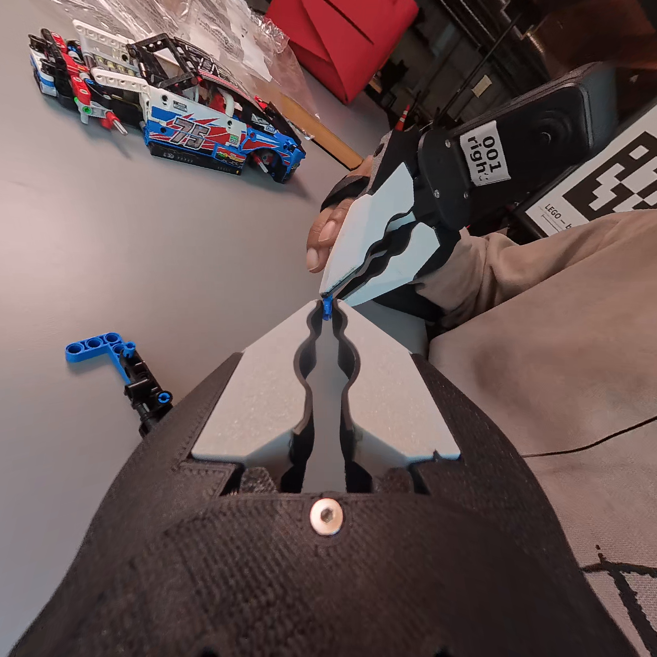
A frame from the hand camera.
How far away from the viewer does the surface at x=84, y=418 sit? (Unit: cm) Approximately 13.2 centimeters.
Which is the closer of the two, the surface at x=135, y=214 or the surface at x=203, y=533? The surface at x=203, y=533 is closer to the camera.
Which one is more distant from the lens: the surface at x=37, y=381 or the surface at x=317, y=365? I think the surface at x=317, y=365.
